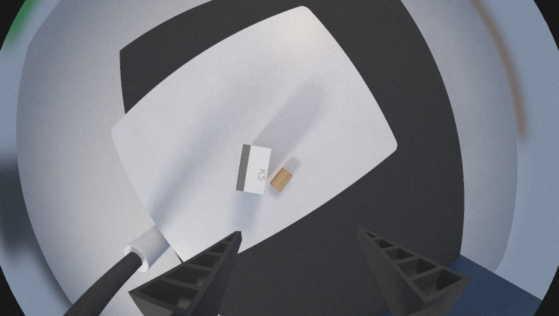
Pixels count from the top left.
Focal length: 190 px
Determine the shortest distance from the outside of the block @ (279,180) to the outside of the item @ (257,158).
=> about 1 centimeter
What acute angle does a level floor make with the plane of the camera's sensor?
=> about 5°
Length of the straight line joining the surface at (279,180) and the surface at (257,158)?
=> about 11 centimeters
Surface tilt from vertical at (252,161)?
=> about 90°
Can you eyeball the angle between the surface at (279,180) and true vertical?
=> about 89°
